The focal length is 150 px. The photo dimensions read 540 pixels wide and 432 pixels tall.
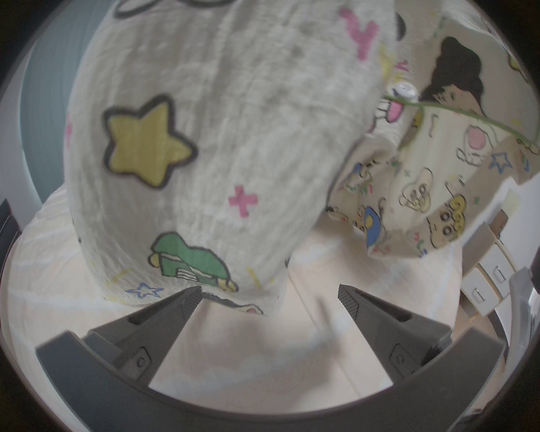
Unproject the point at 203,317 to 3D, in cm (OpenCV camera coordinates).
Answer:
(-5.7, 8.8, 10.3)

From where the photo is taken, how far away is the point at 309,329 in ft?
0.341

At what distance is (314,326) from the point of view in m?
0.105

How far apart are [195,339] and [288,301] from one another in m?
0.088

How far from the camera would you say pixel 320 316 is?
0.112m

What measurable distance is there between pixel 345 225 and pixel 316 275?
0.093 meters

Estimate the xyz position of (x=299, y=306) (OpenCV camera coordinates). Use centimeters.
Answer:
(2.7, 8.4, 11.9)

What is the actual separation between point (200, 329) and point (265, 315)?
0.186ft

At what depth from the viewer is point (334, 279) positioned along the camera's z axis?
138mm

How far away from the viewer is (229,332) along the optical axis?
0.098 metres

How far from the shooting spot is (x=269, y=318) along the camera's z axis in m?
0.111

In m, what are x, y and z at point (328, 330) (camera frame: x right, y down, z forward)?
(0.052, 0.101, 0.102)

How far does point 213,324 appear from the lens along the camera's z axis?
0.100m

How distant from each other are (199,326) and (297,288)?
95 mm

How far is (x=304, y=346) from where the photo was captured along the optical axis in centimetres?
9.3

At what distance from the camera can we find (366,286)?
0.130 m

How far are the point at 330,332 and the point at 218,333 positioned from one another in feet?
0.314
